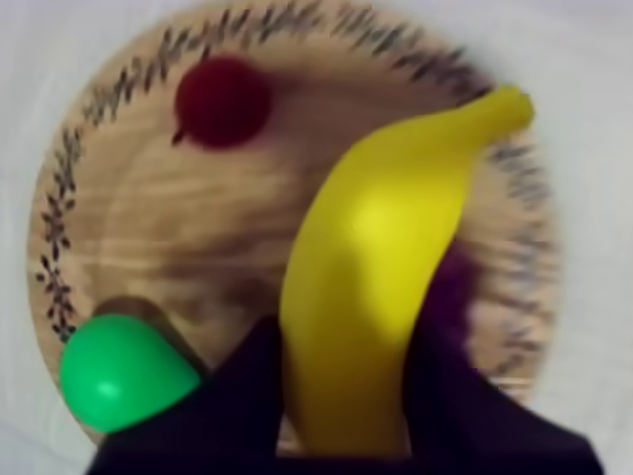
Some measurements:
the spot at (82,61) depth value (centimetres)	27.8
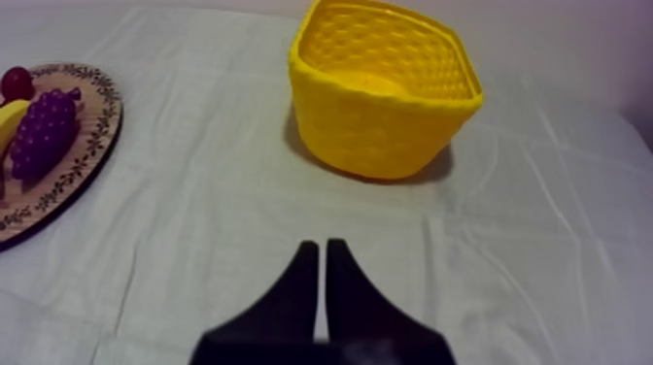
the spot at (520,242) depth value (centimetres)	34.8
